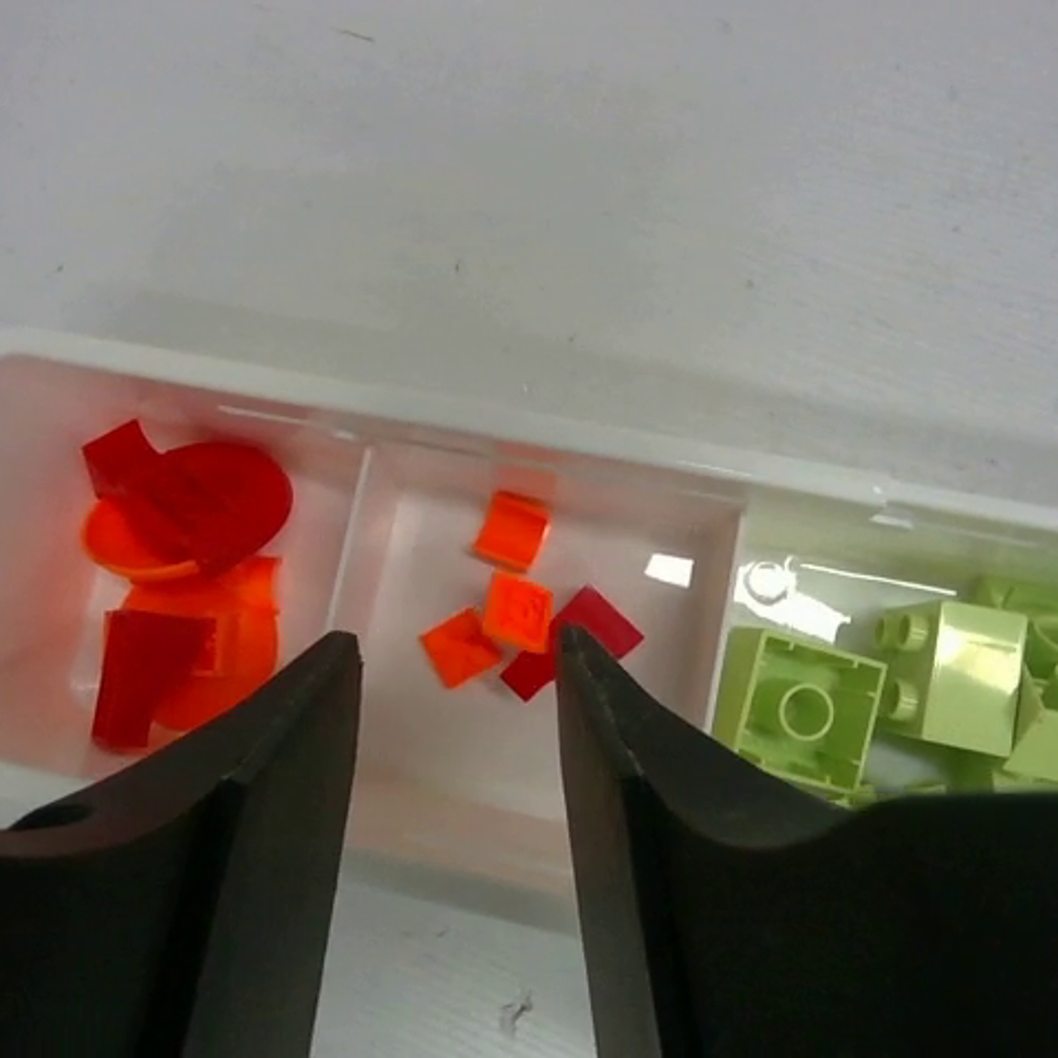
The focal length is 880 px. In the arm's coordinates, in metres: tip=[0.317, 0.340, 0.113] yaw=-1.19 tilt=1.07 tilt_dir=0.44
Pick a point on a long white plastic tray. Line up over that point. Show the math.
Long white plastic tray: pixel (686, 530)
Where the gripper would land: (497, 668)
Gap right in the image ~ 0.048 m
Gap up in the image ~ 0.034 m
Image right, in the arm's axes = (cos(yaw), sin(yaw)) = (cos(-1.19), sin(-1.19)) = (0.372, -0.928)
Image up, in the arm's axes = (-sin(yaw), cos(yaw)) = (0.928, 0.372)
Move = gap right * image right + gap up * image up = 0.048 * (0.372, -0.928) + 0.034 * (0.928, 0.372) = (0.049, -0.032) m
New position = tip + move = (0.317, 0.340) + (0.049, -0.032) = (0.366, 0.308) m
Distance to move = sqrt(0.049**2 + (-0.032)**2) = 0.059 m
Already lined up (within 0.02 m)? 0.059 >= 0.02, so no
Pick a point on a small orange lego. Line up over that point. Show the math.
Small orange lego: pixel (519, 605)
Where the gripper would land: (497, 668)
Gap right in the image ~ 0.006 m
Gap up in the image ~ 0.015 m
Image right, in the arm's axes = (cos(yaw), sin(yaw)) = (cos(-1.19), sin(-1.19)) = (0.372, -0.928)
Image up, in the arm's axes = (-sin(yaw), cos(yaw)) = (0.928, 0.372)
Move = gap right * image right + gap up * image up = 0.006 * (0.372, -0.928) + 0.015 * (0.928, 0.372) = (0.016, 0.000) m
New position = tip + move = (0.317, 0.340) + (0.016, 0.000) = (0.333, 0.340) m
Distance to move = sqrt(0.016**2 + 0.000**2) = 0.016 m
Already lined up (within 0.02 m)? 0.016 < 0.02, so yes
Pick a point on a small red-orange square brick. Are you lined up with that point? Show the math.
Small red-orange square brick: pixel (461, 651)
Where the gripper would land: (497, 668)
Gap right in the image ~ -0.010 m
Gap up in the image ~ 0.005 m
Image right, in the arm's axes = (cos(yaw), sin(yaw)) = (cos(-1.19), sin(-1.19)) = (0.372, -0.928)
Image up, in the arm's axes = (-sin(yaw), cos(yaw)) = (0.928, 0.372)
Move = gap right * image right + gap up * image up = -0.010 * (0.372, -0.928) + 0.005 * (0.928, 0.372) = (0.001, 0.011) m
New position = tip + move = (0.317, 0.340) + (0.001, 0.011) = (0.318, 0.351) m
Distance to move = sqrt(0.001**2 + 0.011**2) = 0.011 m
Lined up (within 0.02 m)? 0.011 < 0.02, so yes
